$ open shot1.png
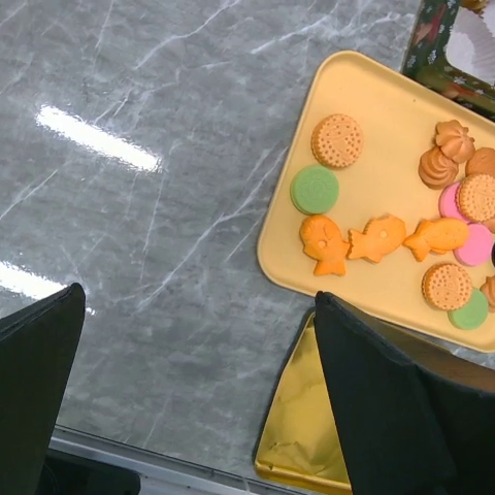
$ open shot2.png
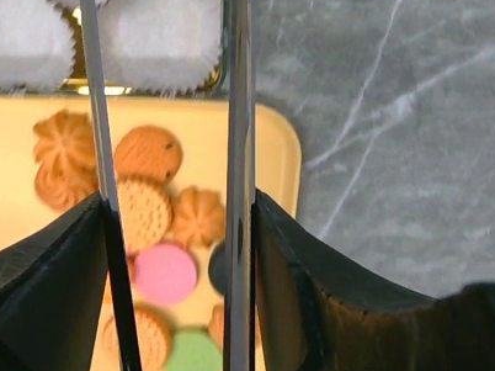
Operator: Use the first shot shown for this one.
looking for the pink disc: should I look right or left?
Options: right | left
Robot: right
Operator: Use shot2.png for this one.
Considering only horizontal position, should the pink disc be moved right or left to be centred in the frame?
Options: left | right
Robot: right
